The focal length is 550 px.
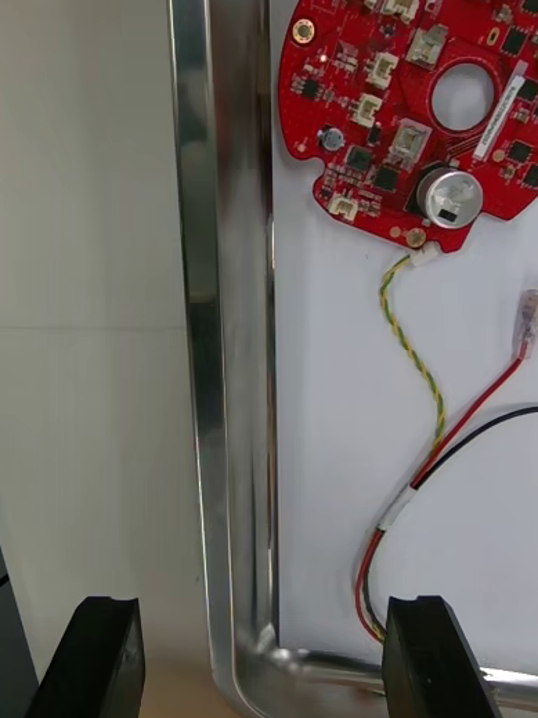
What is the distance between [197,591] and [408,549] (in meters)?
0.10

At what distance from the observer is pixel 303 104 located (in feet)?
0.52

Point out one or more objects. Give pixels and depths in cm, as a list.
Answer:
- tabletop [69,183]: 19.3 cm
- circuit board [429,72]: 15.3 cm
- metal tray [223,321]: 17.0 cm

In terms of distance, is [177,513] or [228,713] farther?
[228,713]

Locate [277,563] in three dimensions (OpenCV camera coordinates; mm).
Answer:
(4, 88, 237)

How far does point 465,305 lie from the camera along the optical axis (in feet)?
0.60

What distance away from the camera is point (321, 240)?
183 mm

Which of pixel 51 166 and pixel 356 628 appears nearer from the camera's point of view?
pixel 51 166

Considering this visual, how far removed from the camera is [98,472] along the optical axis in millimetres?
241

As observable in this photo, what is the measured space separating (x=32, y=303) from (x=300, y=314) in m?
0.11

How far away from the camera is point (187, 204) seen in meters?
0.16

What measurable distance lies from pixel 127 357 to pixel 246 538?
85mm

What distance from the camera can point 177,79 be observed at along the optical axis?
145 mm

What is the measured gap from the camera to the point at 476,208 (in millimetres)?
153

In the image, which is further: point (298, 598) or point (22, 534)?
point (22, 534)

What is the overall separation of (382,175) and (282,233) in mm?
38

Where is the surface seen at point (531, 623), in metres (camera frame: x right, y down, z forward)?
(0.109, 0.110, 0.228)

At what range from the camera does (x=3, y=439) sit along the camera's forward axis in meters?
0.24
